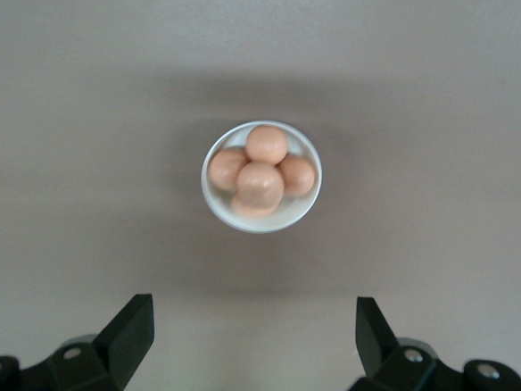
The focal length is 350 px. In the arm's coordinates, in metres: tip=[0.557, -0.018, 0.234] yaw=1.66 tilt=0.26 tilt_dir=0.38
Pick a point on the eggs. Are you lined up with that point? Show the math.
Eggs: pixel (260, 177)
Spot straight below the gripper: (252, 173)
Offset right in the image ≈ 0.007 m
Offset up in the image ≈ -0.004 m
Image right, in the arm's axes = (cos(yaw), sin(yaw)) = (cos(1.66), sin(1.66)) = (-0.089, 0.996)
Image up, in the arm's axes = (-sin(yaw), cos(yaw)) = (-0.996, -0.089)
Move = offset right × image right + offset up × image up = 0.007 × (-0.089, 0.996) + (-0.004) × (-0.996, -0.089) = (0.003, 0.007) m
Target = tip + move = (0.557, -0.018) + (0.003, 0.007) = (0.560, -0.011) m
Distance to move = √(0.003² + 0.007²) = 0.008 m
Lined up (within 0.02 m)? 0.008 < 0.02, so yes
